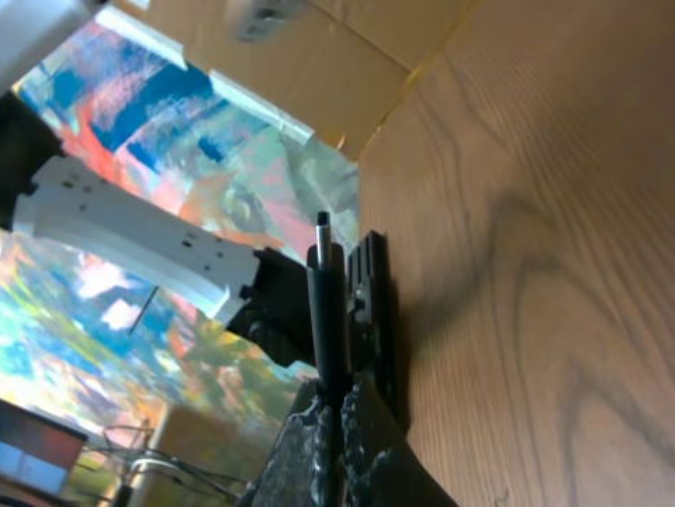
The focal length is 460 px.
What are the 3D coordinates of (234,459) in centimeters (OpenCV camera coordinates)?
(-39.1, 77.7, 170.6)

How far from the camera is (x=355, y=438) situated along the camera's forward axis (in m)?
0.07

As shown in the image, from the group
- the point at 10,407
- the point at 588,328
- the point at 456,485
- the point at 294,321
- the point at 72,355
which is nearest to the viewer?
the point at 588,328

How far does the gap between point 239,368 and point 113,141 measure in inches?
30.19

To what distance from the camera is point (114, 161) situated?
1.02 m

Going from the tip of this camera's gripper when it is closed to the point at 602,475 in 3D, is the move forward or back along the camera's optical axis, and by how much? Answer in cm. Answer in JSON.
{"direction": "forward", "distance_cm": 14.7}

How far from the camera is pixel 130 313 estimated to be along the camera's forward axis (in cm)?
129.9

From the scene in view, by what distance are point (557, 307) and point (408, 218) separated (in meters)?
0.30

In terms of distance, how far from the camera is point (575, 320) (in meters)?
0.30

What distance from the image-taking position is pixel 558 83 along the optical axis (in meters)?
0.44

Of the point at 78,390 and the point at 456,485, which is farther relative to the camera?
the point at 78,390

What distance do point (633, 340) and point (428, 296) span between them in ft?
0.73

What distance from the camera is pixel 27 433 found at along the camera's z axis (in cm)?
128.2

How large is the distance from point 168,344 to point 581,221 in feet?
4.20

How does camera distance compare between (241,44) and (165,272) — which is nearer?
(165,272)

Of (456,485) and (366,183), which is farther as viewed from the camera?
(366,183)

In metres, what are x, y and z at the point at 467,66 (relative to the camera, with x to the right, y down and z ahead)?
(0.189, -0.272, 0.666)

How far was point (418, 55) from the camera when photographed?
842mm

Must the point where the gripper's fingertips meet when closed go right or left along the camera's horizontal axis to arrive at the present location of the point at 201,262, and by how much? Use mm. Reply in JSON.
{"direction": "left", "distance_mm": 114}

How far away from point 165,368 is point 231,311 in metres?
1.17

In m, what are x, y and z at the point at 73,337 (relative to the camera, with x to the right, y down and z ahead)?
(-0.803, 0.255, 1.359)

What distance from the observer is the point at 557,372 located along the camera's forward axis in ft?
0.97

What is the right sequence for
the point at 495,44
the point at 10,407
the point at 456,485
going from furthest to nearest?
the point at 10,407, the point at 495,44, the point at 456,485

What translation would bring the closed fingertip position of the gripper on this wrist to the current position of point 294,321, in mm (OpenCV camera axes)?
(-36, 27, 319)

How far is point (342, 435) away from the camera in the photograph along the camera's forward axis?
75 millimetres

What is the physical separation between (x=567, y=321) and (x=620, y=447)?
0.284 ft

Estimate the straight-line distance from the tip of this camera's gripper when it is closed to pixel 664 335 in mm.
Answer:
235
